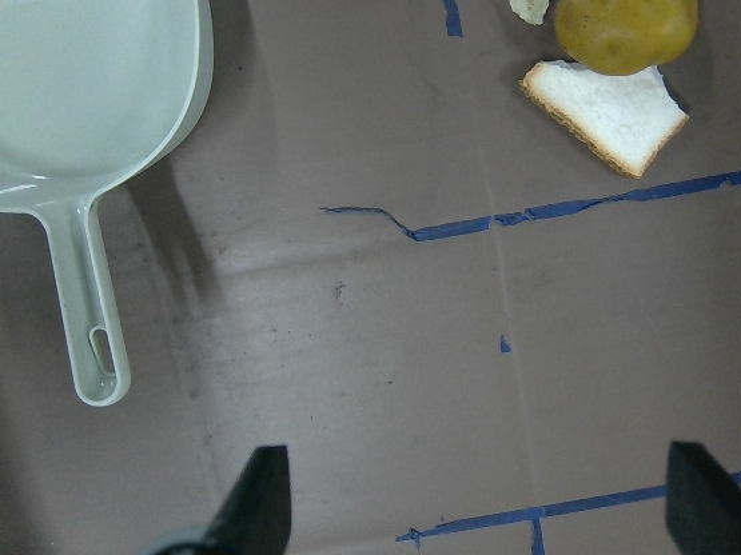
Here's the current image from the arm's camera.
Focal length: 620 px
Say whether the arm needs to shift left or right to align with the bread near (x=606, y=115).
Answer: right
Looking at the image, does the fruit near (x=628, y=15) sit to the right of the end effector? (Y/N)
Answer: Y
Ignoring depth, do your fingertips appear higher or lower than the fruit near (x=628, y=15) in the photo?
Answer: lower
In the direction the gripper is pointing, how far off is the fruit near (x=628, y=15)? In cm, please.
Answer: ~24.3 cm
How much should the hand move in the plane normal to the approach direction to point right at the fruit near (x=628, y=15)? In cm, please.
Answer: right: 10.9 cm and up: 16.7 cm
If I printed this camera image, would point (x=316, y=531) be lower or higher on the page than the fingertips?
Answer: lower
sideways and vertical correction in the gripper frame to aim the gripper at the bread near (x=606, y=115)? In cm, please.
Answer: right: 11.0 cm and up: 11.0 cm
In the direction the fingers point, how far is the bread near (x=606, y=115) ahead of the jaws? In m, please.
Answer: ~0.288 m
